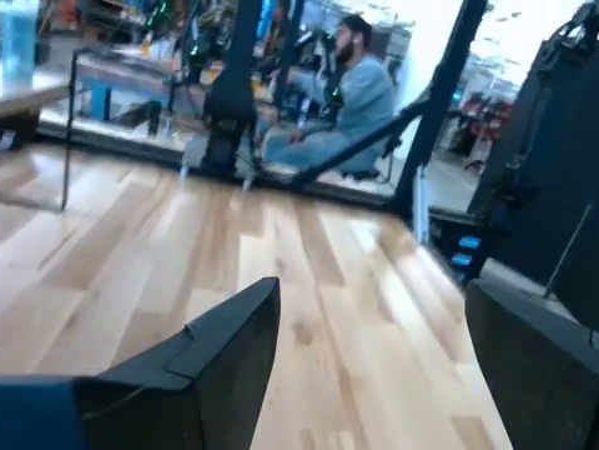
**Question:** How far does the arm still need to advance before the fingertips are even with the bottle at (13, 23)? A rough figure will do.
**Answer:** 30 cm

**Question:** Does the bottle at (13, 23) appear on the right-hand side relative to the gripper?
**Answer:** Nope

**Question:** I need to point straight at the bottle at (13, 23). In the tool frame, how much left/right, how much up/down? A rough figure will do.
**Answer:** 30 cm to the left, then 11 cm up

